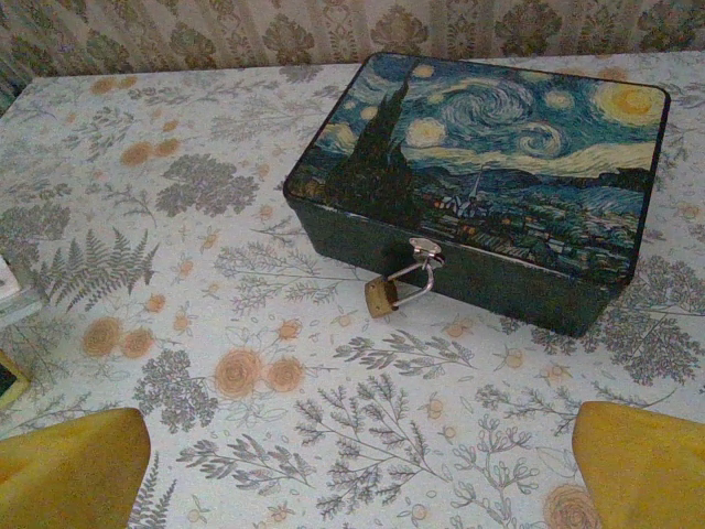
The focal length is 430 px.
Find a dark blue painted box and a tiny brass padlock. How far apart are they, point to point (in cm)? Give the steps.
Dark blue painted box: pixel (522, 170), depth ~ 29.6 cm
Tiny brass padlock: pixel (382, 300), depth ~ 33.6 cm
Gap in the image plane ~ 13.2 cm
Depth gap = 33.6 - 29.6 = 4.0 cm
Straight-line distance = sqrt(gap in the image plane**2 + depth gap**2) = sqrt(13.2**2 + 4.0**2) = 13.8 cm
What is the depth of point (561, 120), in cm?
31.1
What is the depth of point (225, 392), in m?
0.347
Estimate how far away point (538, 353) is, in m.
0.317
